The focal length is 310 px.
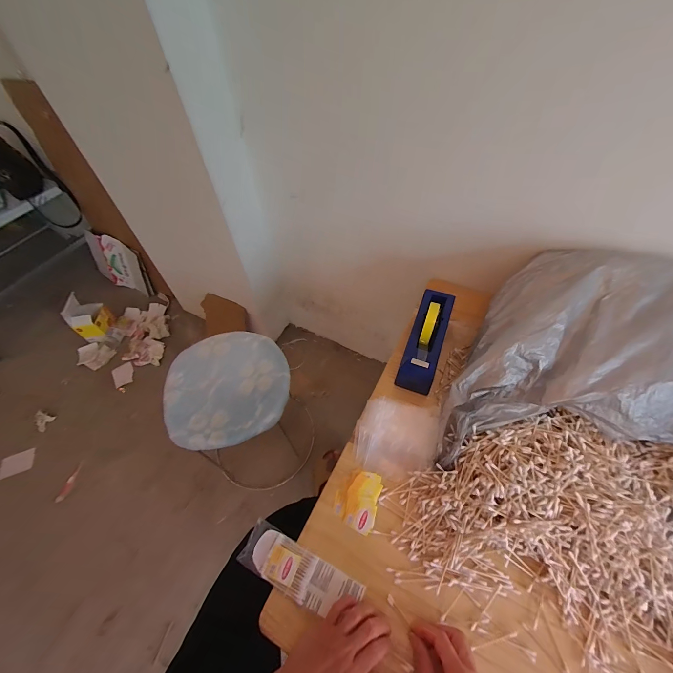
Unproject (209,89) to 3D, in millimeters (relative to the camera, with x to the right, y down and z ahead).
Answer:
(-265, -514, 639)

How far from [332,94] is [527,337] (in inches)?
30.83

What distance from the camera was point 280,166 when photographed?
83.8 centimetres

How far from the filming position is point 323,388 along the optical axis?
45.67 inches

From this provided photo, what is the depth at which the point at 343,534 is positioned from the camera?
0.486 meters

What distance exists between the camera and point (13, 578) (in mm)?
896

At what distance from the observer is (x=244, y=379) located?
74.2 cm

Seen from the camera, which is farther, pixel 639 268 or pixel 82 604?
pixel 82 604

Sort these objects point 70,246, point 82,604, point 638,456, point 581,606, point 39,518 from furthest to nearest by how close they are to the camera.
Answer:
point 70,246, point 39,518, point 82,604, point 638,456, point 581,606

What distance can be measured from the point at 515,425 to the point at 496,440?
57 mm

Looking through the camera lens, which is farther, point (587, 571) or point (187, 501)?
point (187, 501)

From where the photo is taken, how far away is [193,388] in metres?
0.733

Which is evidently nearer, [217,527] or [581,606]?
[581,606]

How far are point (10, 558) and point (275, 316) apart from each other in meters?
1.087

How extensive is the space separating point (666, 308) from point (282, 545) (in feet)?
2.265

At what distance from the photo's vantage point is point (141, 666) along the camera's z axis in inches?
30.35

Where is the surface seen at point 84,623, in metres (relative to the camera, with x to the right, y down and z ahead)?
(-0.686, 0.780, 0.835)

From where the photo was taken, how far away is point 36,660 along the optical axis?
0.789 meters

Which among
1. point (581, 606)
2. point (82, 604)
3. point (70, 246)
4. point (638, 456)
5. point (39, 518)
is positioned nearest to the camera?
point (581, 606)

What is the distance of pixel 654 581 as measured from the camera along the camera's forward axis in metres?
0.392

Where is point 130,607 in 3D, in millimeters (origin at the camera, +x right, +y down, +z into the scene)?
(-575, 756, 857)

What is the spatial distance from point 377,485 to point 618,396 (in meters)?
0.386

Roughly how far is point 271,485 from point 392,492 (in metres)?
0.642
